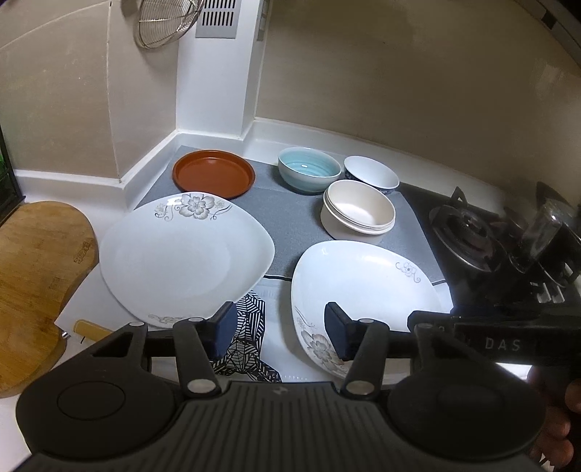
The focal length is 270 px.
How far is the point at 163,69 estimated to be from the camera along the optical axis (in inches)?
14.68

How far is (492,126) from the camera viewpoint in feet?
1.830

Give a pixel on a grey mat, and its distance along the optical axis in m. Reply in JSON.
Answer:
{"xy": [290, 217], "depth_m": 0.436}

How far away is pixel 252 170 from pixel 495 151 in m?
0.740

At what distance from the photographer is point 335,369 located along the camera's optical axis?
249 mm

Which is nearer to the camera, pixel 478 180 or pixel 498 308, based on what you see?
pixel 498 308

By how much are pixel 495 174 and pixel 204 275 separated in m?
0.899

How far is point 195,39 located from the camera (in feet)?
1.248

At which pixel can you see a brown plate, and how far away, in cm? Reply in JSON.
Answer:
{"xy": [213, 174], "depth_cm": 47.5}

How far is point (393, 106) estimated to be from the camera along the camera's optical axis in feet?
1.904

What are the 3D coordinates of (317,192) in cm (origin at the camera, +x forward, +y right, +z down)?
(50.3, 6.3, -9.8)

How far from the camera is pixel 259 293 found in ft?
1.058

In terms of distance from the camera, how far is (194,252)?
0.348m

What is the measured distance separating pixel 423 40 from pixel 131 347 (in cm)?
75.2

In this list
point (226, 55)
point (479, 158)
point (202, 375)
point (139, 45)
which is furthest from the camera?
point (479, 158)

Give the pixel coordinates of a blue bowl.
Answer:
(309, 174)

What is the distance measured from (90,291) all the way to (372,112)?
688mm

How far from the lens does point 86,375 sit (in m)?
0.052

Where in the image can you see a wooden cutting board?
(32, 275)

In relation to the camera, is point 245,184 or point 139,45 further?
point 245,184

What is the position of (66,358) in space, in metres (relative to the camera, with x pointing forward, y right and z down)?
(0.203, -0.240, 0.126)
